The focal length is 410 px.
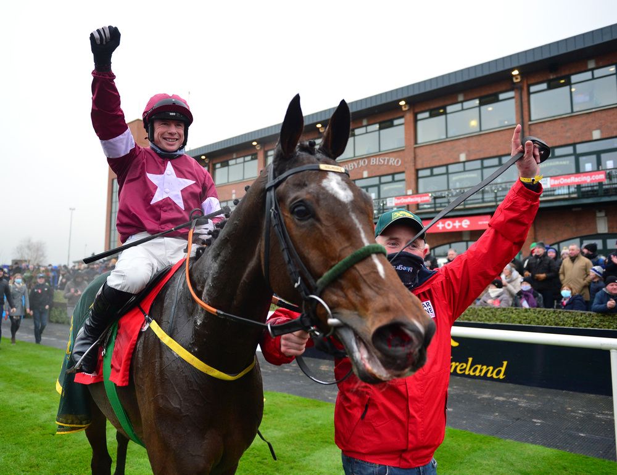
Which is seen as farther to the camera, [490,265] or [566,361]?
[566,361]

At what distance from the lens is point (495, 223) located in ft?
7.28

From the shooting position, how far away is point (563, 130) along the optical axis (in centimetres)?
1878

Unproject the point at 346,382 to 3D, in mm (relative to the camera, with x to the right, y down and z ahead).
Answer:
(193, 738, 2105)

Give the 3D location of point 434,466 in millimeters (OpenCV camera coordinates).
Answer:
(636, 1157, 2086)

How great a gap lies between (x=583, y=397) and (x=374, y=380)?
231 inches

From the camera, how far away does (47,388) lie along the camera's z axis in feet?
21.5

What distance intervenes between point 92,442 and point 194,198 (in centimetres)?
217

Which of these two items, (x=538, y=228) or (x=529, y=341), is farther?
(x=538, y=228)

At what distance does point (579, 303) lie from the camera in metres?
7.82

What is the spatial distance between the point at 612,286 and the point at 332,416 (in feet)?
15.4

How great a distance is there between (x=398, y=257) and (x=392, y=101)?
22576 mm

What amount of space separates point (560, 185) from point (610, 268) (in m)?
11.4

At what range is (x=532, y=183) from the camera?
2146 millimetres

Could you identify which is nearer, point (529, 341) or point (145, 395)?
point (145, 395)

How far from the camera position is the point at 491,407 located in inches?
216

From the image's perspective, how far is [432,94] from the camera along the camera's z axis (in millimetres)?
22141

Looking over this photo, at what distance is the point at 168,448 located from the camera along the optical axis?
1840 millimetres

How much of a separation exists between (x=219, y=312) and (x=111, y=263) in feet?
50.1

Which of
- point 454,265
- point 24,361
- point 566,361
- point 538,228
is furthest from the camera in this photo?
point 538,228

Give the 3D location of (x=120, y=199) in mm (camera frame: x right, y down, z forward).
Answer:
(-1181, -240, 2600)

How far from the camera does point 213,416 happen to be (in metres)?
1.88

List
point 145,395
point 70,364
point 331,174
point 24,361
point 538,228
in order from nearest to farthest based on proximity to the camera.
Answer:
1. point 331,174
2. point 145,395
3. point 70,364
4. point 24,361
5. point 538,228
